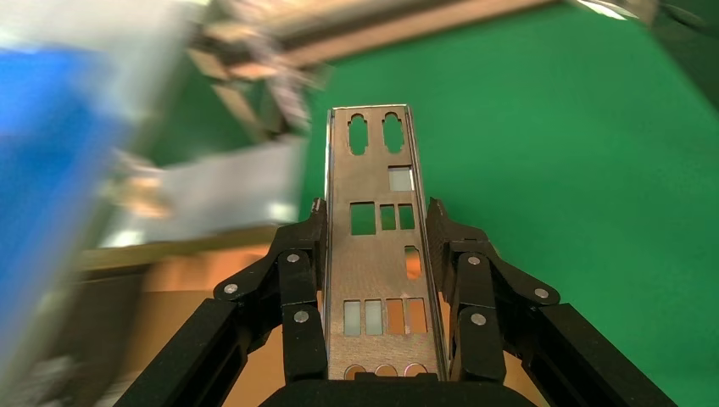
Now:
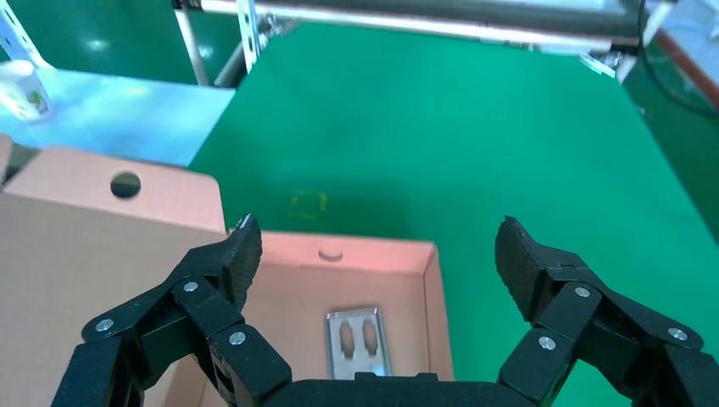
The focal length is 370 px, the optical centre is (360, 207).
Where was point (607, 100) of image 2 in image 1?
[626, 40]
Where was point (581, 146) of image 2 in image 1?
[607, 100]
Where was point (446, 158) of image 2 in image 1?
[485, 155]
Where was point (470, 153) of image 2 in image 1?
[505, 144]
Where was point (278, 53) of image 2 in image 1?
[320, 107]
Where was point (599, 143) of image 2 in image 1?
[624, 91]
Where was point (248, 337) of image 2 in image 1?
on the gripper
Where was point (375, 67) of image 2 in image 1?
[401, 89]
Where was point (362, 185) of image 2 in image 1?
hidden
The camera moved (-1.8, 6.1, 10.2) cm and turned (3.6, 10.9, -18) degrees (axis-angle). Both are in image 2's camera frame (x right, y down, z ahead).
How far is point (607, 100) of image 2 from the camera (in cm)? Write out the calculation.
In image 1: (626, 40)
Lens distortion: small
Corrected for the turn = (626, 40) rotated by (-3.6, -10.9, 18) degrees = (557, 152)
Parallax in y = 152 - 100 = 52 px
Pixels from centre = 152 - 207 = -55 px
Depth = (focal length * move down - pixels from centre * move ahead) / parallax = (370 * 6.1 - (-55) * 10.2) / 52 = (2257 - (-561)) / 52 = 2818 / 52 = 54.2 cm
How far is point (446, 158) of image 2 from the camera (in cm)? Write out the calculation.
In image 1: (485, 155)
Lens distortion: small
Corrected for the turn = (485, 155) rotated by (-3.6, -10.9, 18) degrees = (417, 208)
Parallax in y = 208 - 158 = 50 px
Pixels from centre = 208 - 207 = 1 px
Depth = (focal length * move down - pixels from centre * move ahead) / parallax = (370 * 6.1 - 1 * 10.2) / 50 = (2257 - 10.2) / 50 = 2246.8 / 50 = 44.9 cm
